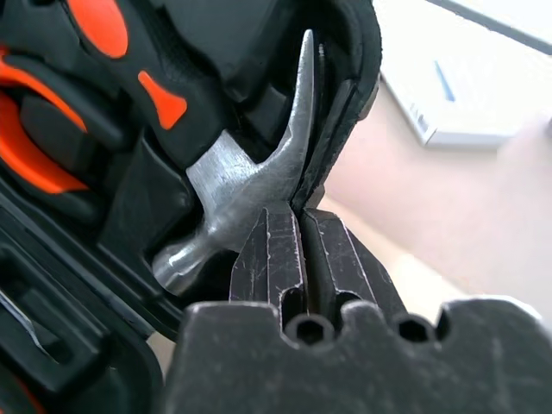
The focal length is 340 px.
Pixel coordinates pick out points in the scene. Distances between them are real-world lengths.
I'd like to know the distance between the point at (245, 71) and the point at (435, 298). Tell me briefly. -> About 7.6 inches apart.
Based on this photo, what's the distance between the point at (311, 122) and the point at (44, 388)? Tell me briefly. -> roughly 5.2 inches
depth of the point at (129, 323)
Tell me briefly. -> Approximately 4.7 inches.
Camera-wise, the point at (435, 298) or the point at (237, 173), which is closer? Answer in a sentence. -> The point at (237, 173) sits closer.
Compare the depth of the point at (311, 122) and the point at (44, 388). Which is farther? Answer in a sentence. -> That's the point at (44, 388).
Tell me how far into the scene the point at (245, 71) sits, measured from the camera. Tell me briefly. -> 3.1 inches or so.
